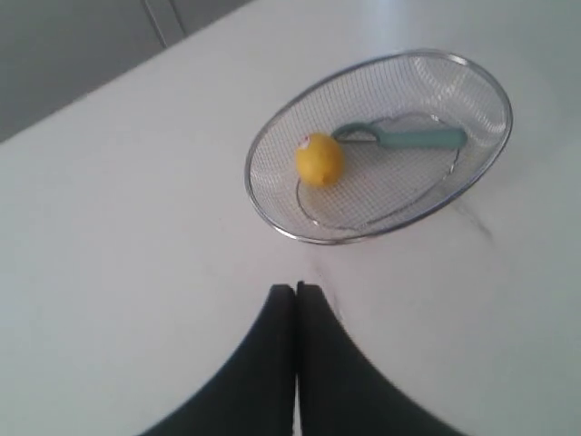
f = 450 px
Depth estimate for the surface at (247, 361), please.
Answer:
80 mm
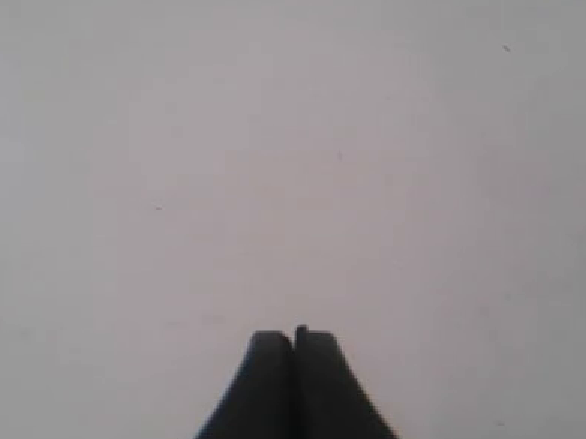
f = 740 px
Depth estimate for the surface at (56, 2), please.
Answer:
475 mm
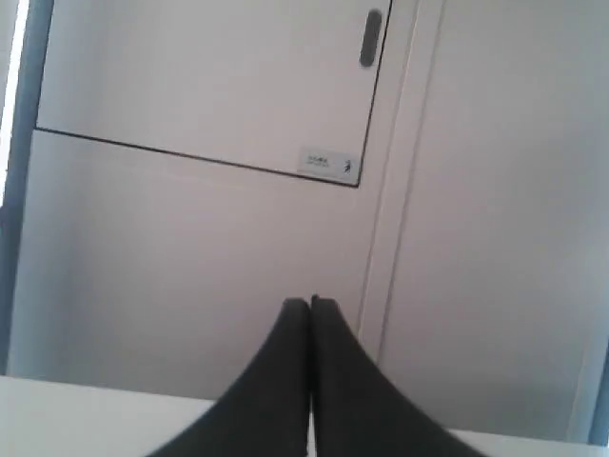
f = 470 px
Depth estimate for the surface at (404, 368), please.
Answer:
1186 mm
